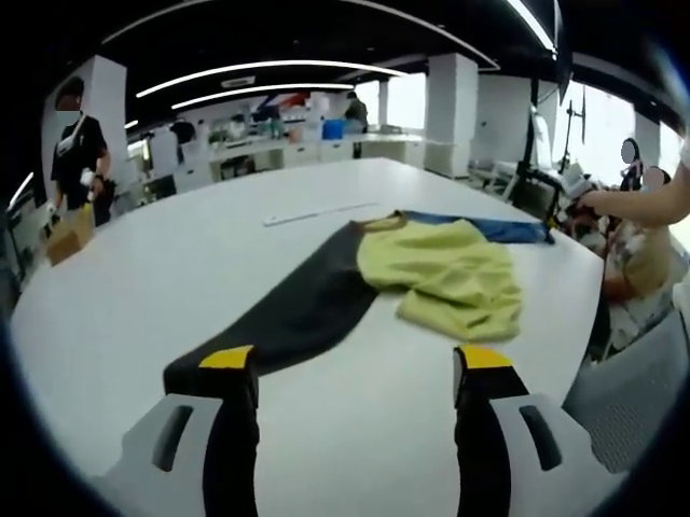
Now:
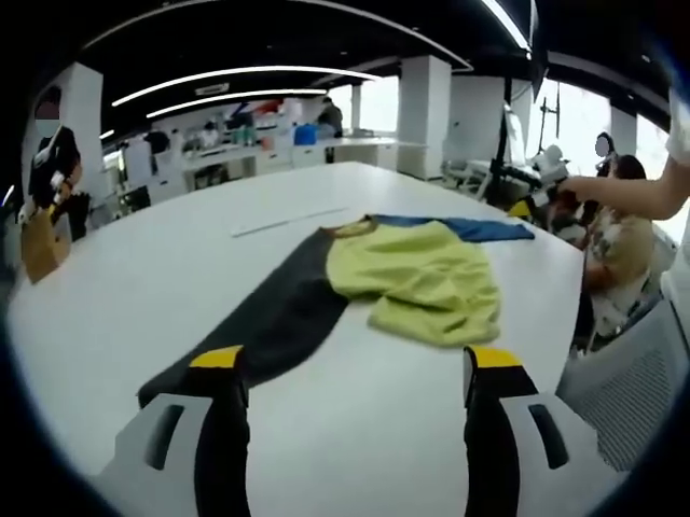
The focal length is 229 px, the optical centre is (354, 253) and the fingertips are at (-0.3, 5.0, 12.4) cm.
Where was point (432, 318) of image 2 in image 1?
[458, 313]
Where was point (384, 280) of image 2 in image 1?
[413, 274]
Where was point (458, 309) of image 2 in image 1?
[482, 306]
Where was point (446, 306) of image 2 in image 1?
[471, 302]
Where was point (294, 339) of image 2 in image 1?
[322, 328]
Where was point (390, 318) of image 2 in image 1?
[418, 311]
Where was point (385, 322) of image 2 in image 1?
[412, 314]
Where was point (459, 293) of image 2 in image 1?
[484, 291]
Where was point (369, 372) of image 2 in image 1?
[394, 361]
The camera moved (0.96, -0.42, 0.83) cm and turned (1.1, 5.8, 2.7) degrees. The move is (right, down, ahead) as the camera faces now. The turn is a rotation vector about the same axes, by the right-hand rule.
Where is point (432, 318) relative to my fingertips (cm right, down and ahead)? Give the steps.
In image 1: (458, 313)
Lens distortion: small
Corrected for the turn = (458, 313) rotated by (-1.1, -5.8, -2.7) degrees = (434, 311)
Shift in y = 311 - 318 = -7 px, too small to triangulate
Estimated depth ~ 25.0 cm
Right of the camera ~ 9.1 cm
Down from the camera ~ 7.6 cm
From the fingertips = (right, down, depth) - fingertips = (9.1, 7.6, 25.0) - (-0.3, 5.0, 12.4) = (9.4, 2.6, 12.6) cm
If I closed now, would that point be between the fingertips? no
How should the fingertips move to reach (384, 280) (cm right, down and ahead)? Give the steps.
In image 1: (413, 274)
Lens distortion: small
Corrected for the turn = (413, 274) rotated by (-1.1, -5.8, -2.7) degrees = (390, 276)
Shift in x = 390 - 384 = 6 px, too small to triangulate
Estimated depth ~ 29.5 cm
Right of the camera = (x - centre x) * depth / focal length = (384 - 354) * 29.5 / 229 = 3.9 cm
Down from the camera = (y - centre y) * depth / focal length = (280 - 253) * 29.5 / 229 = 3.5 cm
From the fingertips = (right, down, depth) - fingertips = (3.9, 3.5, 29.5) - (-0.3, 5.0, 12.4) = (4.2, -1.5, 17.1) cm
If I closed now, would that point be between the fingertips? no
